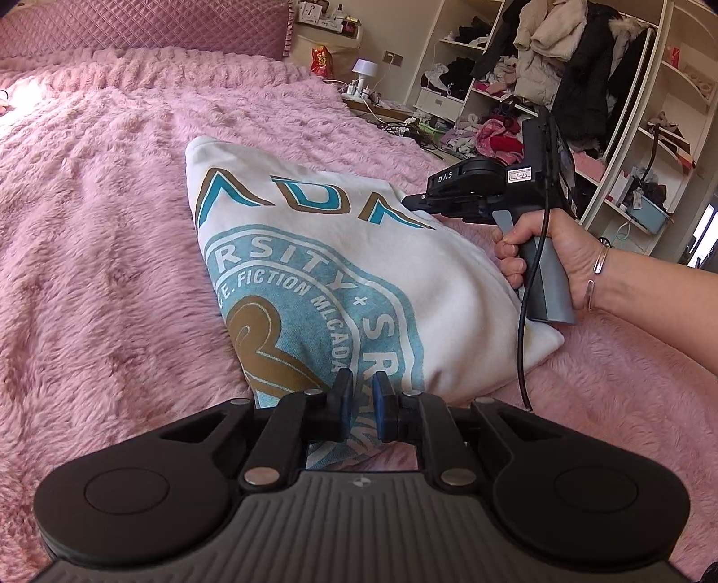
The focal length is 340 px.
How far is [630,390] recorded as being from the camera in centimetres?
22.7

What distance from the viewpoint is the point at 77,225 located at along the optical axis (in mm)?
190

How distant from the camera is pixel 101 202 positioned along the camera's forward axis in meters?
0.220

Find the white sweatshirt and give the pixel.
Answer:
[359, 269]

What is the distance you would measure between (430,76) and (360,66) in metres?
1.341

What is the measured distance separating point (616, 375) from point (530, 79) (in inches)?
81.32

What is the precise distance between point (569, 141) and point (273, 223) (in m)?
1.980

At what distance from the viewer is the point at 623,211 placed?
1419 millimetres

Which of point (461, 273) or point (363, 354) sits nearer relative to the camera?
point (363, 354)

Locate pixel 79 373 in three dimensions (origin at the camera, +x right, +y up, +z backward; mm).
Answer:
(-131, -34, -113)

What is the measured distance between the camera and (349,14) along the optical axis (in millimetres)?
1603

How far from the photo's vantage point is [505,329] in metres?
0.211

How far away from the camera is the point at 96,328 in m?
0.135

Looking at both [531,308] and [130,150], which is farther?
[130,150]

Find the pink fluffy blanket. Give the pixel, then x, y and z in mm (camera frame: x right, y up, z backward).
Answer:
(99, 251), at (-178, 33, -176)

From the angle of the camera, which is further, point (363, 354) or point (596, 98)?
point (596, 98)

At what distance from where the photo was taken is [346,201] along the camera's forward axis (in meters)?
0.293

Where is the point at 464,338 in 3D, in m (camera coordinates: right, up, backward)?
(0.059, -0.022, -0.185)

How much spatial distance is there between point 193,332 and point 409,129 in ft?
4.221
